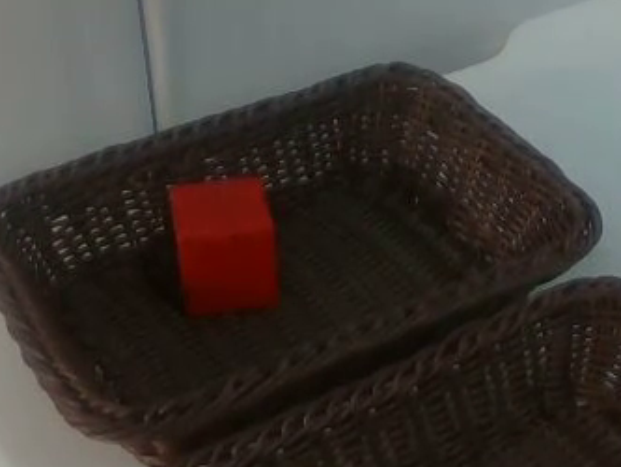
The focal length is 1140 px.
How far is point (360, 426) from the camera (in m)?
0.506
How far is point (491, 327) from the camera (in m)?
0.534
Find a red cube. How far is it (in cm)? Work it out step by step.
Location: (224, 243)
Opposite edges: (217, 180), (234, 310)
Size in pixels = sqrt((234 - 217)^2 + (310 - 180)^2) = 131 px
Physical size: about 6.8 cm
Depth = focal length * physical size / size in pixels = 1140 * 6.8 / 131 = 59.2 cm
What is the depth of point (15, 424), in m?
0.571
